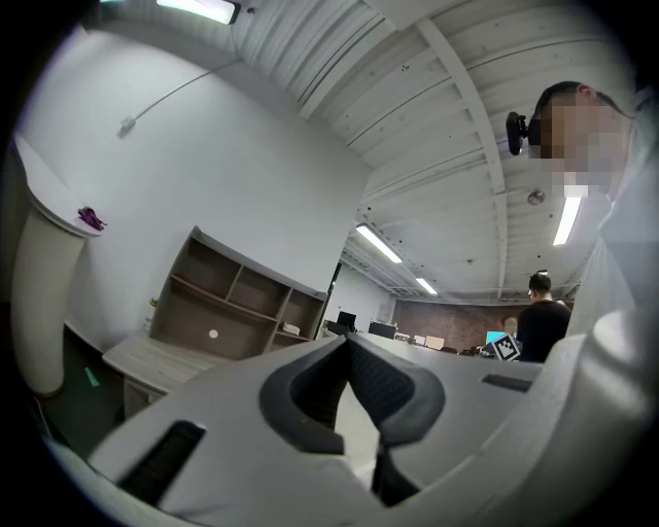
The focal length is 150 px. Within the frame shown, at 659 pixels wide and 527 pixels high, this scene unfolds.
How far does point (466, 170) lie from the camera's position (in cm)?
119.6

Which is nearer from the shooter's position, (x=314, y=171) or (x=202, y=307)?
(x=202, y=307)

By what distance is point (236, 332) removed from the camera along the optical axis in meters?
0.77

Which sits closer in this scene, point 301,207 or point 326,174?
point 301,207

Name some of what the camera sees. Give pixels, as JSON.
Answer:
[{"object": "shelf", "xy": [239, 308]}, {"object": "person", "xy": [536, 319]}]

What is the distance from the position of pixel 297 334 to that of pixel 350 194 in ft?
4.21

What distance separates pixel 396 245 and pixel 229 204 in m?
2.98

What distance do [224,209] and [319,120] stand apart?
1.29 meters

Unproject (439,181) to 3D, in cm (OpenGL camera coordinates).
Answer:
(119.8, 90.4, -148.8)

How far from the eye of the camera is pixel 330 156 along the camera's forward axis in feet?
4.27

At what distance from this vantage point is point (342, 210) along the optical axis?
135.3cm

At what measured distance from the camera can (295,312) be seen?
40.16 inches

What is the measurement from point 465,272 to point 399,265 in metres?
1.63

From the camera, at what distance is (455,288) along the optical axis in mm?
3972

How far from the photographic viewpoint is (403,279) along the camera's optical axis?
470.5 centimetres

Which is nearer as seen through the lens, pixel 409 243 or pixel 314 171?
pixel 314 171

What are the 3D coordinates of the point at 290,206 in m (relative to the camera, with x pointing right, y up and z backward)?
(-0.315, 0.382, -1.051)

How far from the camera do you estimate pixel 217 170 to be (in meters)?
0.74
